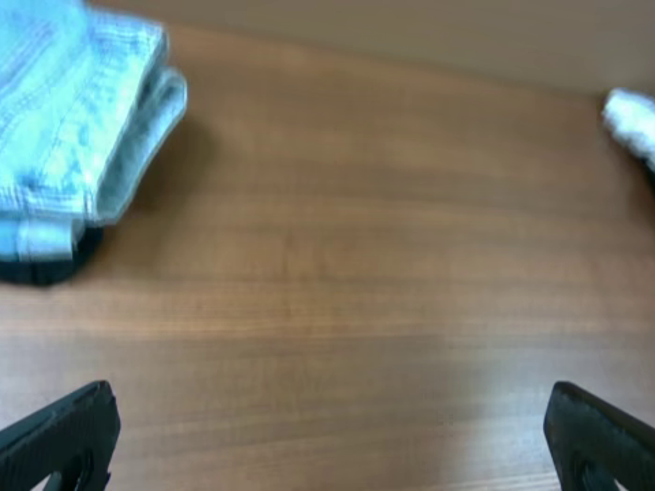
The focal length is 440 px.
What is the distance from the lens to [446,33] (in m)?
0.573

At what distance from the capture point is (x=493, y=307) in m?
0.449

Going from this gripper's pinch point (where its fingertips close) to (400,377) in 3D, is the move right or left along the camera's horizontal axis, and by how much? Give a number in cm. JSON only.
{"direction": "right", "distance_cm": 6.3}

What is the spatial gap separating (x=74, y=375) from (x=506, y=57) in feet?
2.089

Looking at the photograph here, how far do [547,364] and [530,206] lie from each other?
198 millimetres

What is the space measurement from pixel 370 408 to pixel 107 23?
37.7cm

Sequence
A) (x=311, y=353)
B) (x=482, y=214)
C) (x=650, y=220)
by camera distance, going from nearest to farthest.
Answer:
(x=311, y=353) → (x=482, y=214) → (x=650, y=220)

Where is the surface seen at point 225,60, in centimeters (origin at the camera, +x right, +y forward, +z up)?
(-11.9, 51.8, 21.6)

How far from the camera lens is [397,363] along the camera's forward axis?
39.2 centimetres

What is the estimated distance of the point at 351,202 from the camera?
0.466 metres

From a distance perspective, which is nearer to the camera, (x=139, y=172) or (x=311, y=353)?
(x=139, y=172)

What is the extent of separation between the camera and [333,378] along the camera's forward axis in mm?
370

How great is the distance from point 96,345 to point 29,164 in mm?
138

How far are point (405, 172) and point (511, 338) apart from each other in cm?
21.2

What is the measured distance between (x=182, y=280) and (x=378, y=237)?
19.5cm

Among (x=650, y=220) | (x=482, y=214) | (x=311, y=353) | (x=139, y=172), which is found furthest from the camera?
(x=650, y=220)

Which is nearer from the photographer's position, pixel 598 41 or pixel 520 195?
pixel 520 195

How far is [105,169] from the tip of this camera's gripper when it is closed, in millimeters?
265

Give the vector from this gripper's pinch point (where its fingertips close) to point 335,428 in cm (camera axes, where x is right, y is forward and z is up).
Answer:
(0.5, 25.6, -11.2)

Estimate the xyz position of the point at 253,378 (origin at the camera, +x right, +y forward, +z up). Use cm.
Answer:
(-5.9, 35.3, -10.6)

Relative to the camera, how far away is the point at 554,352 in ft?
1.451

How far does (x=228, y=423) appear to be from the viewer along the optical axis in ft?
1.091

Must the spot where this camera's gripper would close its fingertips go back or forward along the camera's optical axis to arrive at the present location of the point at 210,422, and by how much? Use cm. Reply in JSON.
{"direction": "forward", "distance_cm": 23.5}

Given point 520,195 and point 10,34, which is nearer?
point 10,34

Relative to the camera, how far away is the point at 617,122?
661 millimetres

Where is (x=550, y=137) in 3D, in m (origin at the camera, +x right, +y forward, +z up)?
(0.315, 0.617, 0.153)

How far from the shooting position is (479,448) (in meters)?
0.374
